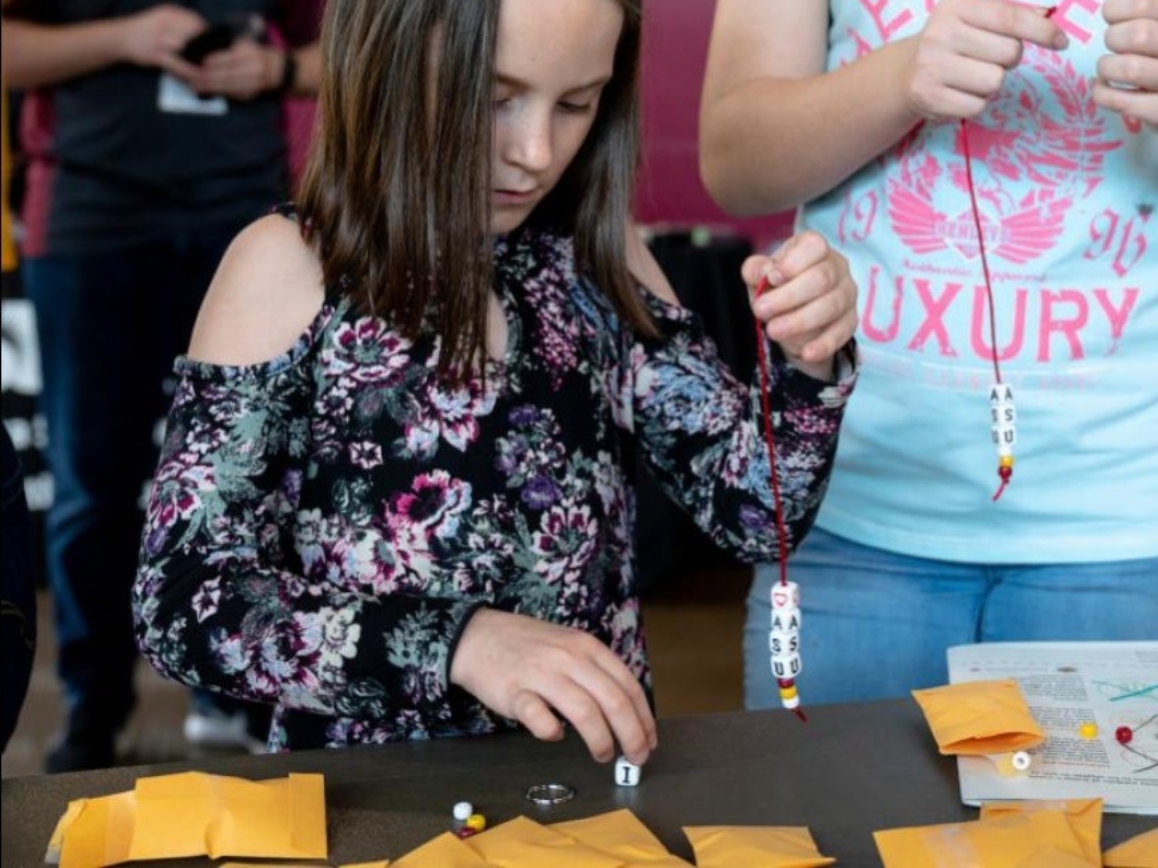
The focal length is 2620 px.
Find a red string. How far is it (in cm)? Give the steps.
Pixel: (771, 458)
Endpoints: (755, 288), (801, 720)
Size in pixels = sqrt((801 - 755)**2 + (720 - 288)**2) = 434 px
Actual size ~ 21.7 cm
Depth = focal length * actual size / size in pixels = 2620 * 21.7 / 434 = 131.0 cm
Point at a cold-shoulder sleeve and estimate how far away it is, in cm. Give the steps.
Pixel: (258, 571)
Endpoints: (178, 363), (363, 718)
Size in pixels = sqrt((363 - 178)**2 + (718 - 363)**2) = 400 px
Actual size ~ 18.5 cm
Depth = focal length * actual size / size in pixels = 2620 * 18.5 / 400 = 121.2 cm
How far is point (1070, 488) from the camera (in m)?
1.37
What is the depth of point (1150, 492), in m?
1.37
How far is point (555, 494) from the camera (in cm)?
132.2
